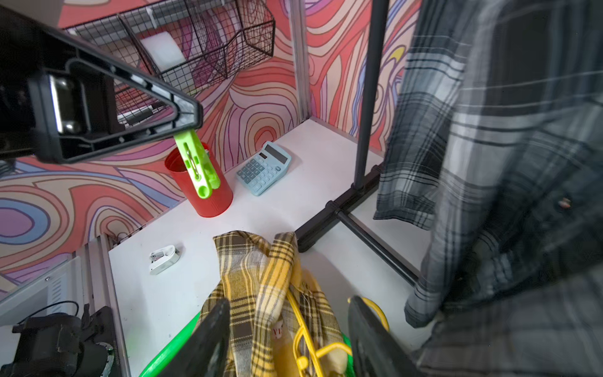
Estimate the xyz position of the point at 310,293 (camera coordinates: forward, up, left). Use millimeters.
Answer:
(303, -141, -27)

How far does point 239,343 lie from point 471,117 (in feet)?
1.049

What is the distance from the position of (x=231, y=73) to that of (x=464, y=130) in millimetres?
568

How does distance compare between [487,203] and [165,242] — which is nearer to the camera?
[487,203]

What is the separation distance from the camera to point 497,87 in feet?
0.440

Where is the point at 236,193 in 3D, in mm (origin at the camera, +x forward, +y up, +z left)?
(595, -13, 156)

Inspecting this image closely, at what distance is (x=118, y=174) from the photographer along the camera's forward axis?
0.527 meters

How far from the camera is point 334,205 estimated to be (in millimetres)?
483

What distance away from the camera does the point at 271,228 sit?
505 millimetres

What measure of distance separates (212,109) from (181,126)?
20.63 inches

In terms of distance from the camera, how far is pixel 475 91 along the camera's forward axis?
14.8cm

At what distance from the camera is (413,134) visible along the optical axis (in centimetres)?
34.2

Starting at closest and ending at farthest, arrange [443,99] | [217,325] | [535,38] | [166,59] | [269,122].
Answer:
[217,325] < [535,38] < [443,99] < [166,59] < [269,122]

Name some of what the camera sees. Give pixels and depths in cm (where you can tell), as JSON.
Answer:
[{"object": "pale blue calculator", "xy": [264, 168], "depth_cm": 61.1}, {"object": "red cup", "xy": [208, 195]}]

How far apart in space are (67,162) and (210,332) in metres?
0.131

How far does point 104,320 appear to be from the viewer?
415mm

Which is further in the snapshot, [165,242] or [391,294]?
[165,242]

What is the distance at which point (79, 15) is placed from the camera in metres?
0.367
